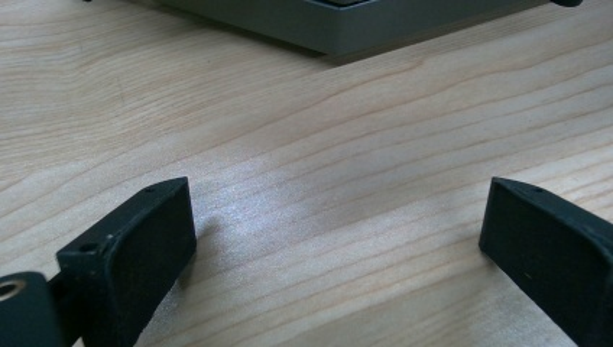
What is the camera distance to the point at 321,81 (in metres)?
0.164

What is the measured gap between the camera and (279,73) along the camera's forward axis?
169 mm

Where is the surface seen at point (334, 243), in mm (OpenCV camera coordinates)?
(12, 28, 123)

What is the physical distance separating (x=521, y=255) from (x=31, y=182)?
7.44 inches

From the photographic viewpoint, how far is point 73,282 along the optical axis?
0.205ft

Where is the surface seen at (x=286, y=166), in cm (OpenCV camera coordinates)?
(-0.8, -0.3, 14.0)

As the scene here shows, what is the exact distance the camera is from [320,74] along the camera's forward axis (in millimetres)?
167

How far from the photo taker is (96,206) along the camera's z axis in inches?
5.18

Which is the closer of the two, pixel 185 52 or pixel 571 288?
pixel 571 288

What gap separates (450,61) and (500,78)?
0.089 feet

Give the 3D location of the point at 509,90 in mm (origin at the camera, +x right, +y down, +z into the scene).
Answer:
(104, -42, 157)

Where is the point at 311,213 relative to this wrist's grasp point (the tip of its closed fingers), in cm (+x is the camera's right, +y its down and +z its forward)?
(-0.8, 1.0, 1.7)

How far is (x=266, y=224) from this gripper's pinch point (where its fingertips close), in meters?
0.033

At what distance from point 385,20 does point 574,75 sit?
106 millimetres

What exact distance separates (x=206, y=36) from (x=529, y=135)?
181 mm

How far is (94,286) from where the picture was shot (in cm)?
6.3

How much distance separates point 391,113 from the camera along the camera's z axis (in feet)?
0.499

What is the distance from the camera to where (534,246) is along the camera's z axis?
0.253 ft

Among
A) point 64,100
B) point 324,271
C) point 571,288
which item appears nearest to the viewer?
point 571,288

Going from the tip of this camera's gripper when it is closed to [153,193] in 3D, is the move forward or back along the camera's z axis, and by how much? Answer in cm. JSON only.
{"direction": "back", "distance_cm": 2.7}

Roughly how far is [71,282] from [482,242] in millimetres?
117

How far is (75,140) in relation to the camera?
0.493 feet

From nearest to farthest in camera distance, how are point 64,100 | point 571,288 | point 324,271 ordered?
point 571,288
point 324,271
point 64,100

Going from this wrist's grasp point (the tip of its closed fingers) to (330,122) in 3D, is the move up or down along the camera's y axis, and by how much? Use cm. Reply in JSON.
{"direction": "up", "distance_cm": 3.1}

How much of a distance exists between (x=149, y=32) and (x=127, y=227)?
165 mm

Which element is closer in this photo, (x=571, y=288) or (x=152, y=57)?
(x=571, y=288)

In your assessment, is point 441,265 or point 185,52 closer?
point 441,265
